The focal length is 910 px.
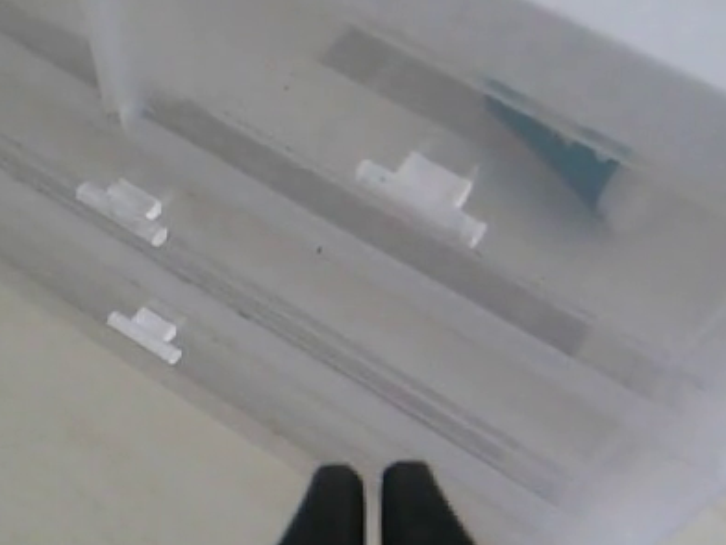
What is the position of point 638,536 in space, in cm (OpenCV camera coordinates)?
(7.6, 7.3, 25.1)

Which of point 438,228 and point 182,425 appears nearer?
point 438,228

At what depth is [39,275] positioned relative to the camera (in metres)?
0.366

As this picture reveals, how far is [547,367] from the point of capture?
213 mm

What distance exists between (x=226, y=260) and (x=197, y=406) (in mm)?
95

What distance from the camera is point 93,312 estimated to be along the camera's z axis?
360mm

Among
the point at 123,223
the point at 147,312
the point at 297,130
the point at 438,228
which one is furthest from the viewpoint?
the point at 147,312

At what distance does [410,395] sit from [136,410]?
0.126 metres

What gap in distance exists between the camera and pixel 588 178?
0.652 feet

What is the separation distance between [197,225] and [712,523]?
224 mm

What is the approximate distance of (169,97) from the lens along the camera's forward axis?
0.235 metres

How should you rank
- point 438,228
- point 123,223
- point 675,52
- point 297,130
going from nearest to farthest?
point 675,52 < point 438,228 < point 297,130 < point 123,223

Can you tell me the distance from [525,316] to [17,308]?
23.4 centimetres

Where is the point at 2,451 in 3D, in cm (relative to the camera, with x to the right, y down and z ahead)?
(-13.1, 6.5, 33.6)

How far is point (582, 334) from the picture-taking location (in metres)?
0.211

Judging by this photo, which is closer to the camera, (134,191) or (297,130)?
(297,130)

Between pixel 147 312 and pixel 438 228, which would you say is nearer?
pixel 438 228

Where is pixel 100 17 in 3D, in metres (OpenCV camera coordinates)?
(-0.061, -0.060, 0.217)

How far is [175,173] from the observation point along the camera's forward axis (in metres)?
0.247

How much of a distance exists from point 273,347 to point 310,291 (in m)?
0.028

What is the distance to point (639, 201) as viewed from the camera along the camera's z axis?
0.193 m

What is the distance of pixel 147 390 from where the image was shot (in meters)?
0.354

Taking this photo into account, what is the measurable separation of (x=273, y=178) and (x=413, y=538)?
14.7 centimetres
